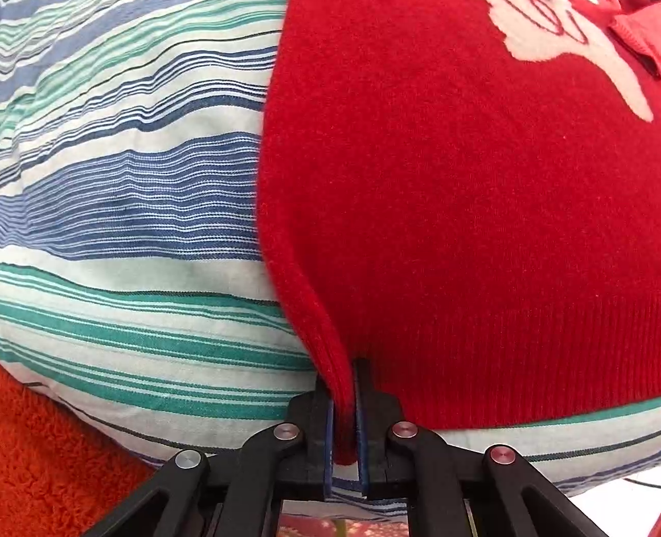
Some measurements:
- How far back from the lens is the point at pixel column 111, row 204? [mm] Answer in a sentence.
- Looking through the camera, the point at pixel column 111, row 204 is about 114 millimetres away.
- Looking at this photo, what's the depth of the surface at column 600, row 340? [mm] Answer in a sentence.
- The surface at column 600, row 340 has a depth from the camera of 88 millimetres.
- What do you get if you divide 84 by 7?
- 12
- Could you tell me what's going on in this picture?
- A black two-fingered gripper is pinching the edge of a red knitted garment that lies on a striped blue, green and white fabric.
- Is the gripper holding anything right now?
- Yes, it is pinching the bottom edge of a red knitted garment.
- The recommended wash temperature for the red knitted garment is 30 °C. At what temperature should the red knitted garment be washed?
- It should be washed at 30 °C.
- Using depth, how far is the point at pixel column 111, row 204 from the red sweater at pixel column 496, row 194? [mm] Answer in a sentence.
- The distance of the point at pixel column 111, row 204 from the red sweater at pixel column 496, row 194 is about 158 millimetres.
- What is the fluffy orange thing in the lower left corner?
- A piece of fuzzy orange fabric
